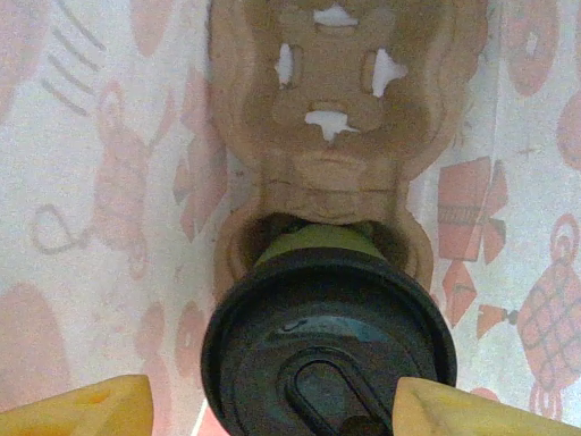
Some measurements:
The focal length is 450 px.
the depth at the brown moulded-pulp carrier at (333, 114)? Round it. Spell it out. -> nineteen centimetres
Would pixel (72, 363) be farther from the viewpoint than pixel (367, 211)? (yes/no) -> no
How far is pixel (38, 279) from where the picture was taken? Round it. Spell it out. -> nine centimetres
Along the viewing direction, how far away is pixel (410, 154)? Round it. Spell it out. -> eighteen centimetres
The brown moulded-pulp carrier at (333, 114) is how far from pixel (38, 279)? Round it. Spell it out. -> thirteen centimetres
Depth reading at pixel (448, 412)? Round it. Spell it out. -> seven centimetres
Is the distance from the camera to pixel (401, 402) smaller than the distance from the camera to pixel (308, 134)? (yes/no) -> yes
